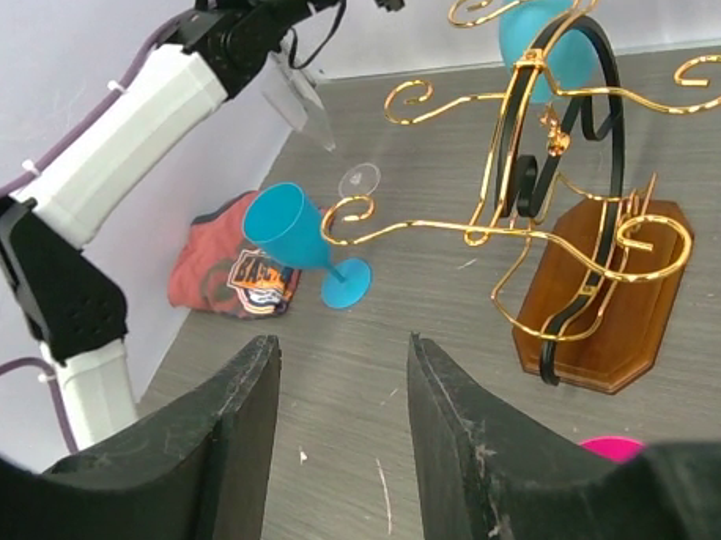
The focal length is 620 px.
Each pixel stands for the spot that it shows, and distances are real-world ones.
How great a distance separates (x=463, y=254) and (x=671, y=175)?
0.779 ft

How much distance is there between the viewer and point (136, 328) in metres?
0.938

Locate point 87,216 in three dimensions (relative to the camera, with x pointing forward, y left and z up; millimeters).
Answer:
(480, 214, 42)

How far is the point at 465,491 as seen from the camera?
76 millimetres

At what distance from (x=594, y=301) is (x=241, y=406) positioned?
1.830 feet

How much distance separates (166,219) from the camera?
0.967 m

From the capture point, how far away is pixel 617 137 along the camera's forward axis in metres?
0.608

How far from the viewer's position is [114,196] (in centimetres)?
49.2

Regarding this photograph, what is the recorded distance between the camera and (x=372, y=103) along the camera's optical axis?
0.996m

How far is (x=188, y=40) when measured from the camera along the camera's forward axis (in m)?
0.513

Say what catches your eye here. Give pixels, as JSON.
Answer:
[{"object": "clear glass", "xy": [359, 178]}]

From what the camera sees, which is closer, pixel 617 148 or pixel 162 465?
pixel 162 465

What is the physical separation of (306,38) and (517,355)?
2.253 ft

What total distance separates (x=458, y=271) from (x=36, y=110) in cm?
57.9

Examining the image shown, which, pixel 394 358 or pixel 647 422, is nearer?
pixel 647 422

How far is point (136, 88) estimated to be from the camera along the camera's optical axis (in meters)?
0.497

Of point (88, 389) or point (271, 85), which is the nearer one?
point (88, 389)

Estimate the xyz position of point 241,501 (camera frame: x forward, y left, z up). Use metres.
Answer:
(0.100, 0.019, -0.038)
